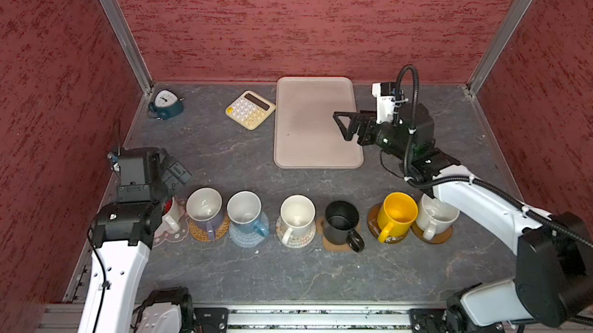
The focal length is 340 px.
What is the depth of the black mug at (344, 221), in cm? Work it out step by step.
Opposite edges: (344, 200), (344, 242)
True span ≈ 10.6 cm
Span in the image = 242 - 200 = 42 px
Depth = focal length · true span / span in the image = 340 · 10.6 / 42 = 85.8 cm
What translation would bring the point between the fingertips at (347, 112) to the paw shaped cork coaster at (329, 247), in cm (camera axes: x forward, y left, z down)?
3.1, 4.2, 34.4
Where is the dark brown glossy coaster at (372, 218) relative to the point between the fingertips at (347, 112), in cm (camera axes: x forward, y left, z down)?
7.5, -7.7, 28.3
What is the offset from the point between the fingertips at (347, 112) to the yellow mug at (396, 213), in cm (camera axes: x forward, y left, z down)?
6.0, -13.8, 26.5
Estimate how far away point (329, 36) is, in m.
1.104
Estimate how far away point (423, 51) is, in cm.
115.6
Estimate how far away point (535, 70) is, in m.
0.965
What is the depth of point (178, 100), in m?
1.134
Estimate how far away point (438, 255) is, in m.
0.868
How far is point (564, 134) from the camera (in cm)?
86.1
